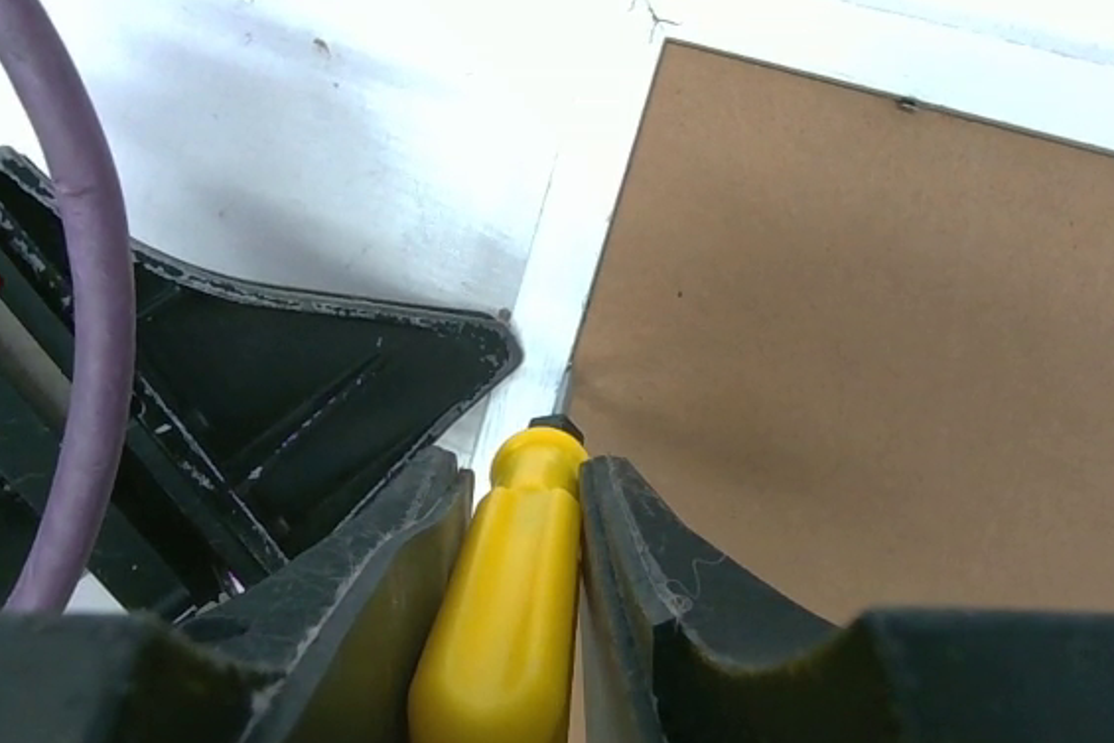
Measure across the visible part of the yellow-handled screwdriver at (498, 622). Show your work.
Physical span ≈ 1.6 cm
Endpoints: (436, 618), (576, 629)
Span in the image = sqrt((576 - 436)^2 + (629 - 618)^2) = 140 px
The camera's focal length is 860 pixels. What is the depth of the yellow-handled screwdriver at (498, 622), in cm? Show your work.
Distance from the camera = focal length * physical span / span in the image = 860 * 1.6 / 140 = 9.8 cm
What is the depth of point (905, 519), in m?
0.212
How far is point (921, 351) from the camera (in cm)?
20.6
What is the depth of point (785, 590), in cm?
22.0
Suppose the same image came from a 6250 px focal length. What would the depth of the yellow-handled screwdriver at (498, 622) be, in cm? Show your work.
Distance from the camera = focal length * physical span / span in the image = 6250 * 1.6 / 140 = 71.4 cm
